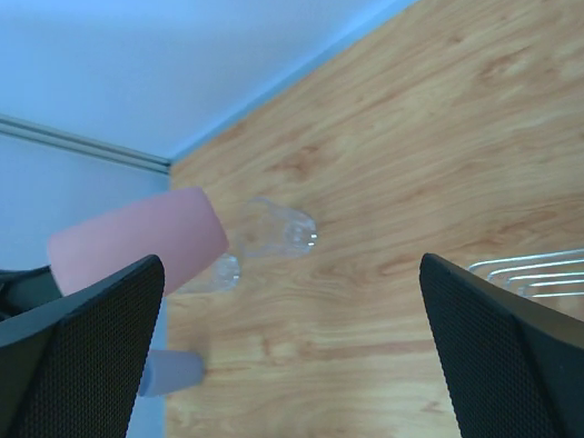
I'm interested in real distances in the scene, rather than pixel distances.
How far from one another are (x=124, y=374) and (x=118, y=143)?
94.1 cm

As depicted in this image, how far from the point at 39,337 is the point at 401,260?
477 mm

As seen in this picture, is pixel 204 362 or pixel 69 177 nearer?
pixel 204 362

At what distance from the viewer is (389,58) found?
0.581 m

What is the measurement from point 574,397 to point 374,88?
0.570 metres

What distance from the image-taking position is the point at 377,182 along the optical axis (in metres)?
0.565

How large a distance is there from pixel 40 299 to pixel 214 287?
0.480 metres

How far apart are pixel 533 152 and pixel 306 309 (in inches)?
14.00

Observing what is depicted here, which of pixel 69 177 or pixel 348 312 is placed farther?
pixel 69 177

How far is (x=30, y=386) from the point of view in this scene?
0.076 meters

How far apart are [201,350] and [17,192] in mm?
474

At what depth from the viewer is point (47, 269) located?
31.1 cm

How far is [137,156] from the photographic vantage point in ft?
3.304

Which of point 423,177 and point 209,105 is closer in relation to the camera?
point 423,177

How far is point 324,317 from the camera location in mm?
595

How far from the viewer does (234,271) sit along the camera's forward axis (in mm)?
760

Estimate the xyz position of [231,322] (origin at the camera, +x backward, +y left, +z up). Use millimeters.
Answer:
(-746, 103, -178)

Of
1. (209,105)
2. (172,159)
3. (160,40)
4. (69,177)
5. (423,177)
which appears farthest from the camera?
(172,159)

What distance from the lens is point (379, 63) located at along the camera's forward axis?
593 millimetres

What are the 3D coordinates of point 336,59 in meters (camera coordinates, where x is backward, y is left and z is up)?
(-0.658, -0.069, 0.247)

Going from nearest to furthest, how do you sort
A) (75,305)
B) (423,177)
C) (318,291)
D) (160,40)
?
(75,305) < (423,177) < (318,291) < (160,40)

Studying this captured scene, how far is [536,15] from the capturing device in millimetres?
442

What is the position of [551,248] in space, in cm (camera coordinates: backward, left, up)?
(-40.2, -24.5, -2.8)
